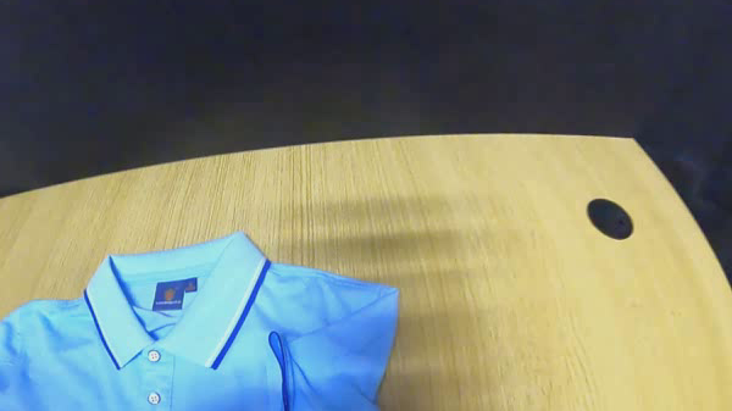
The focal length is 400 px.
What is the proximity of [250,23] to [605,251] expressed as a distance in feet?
1.149

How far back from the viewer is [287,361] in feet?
0.770

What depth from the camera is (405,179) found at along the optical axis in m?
0.357

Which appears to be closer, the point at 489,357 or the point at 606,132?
the point at 489,357

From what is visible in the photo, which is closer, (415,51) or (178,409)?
(178,409)

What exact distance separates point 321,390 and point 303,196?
0.189 m

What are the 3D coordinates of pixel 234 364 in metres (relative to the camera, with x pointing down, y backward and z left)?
(0.120, -0.233, 0.085)

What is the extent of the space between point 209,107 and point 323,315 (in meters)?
0.233

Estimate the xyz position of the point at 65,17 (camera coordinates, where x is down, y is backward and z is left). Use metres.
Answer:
(-0.184, -0.209, 0.218)

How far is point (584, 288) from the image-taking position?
27.0cm

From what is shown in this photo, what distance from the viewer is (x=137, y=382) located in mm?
216

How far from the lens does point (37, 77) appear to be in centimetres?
25.0

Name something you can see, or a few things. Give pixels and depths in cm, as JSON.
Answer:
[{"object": "wooden table", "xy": [538, 321], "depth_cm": 25.1}, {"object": "light blue polo shirt", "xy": [138, 383], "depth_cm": 21.5}]

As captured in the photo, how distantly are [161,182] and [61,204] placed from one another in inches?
5.31

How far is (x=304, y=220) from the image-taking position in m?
0.324

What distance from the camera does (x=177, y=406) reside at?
205 millimetres

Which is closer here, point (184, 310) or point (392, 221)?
point (184, 310)

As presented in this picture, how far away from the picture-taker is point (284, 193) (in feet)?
1.138
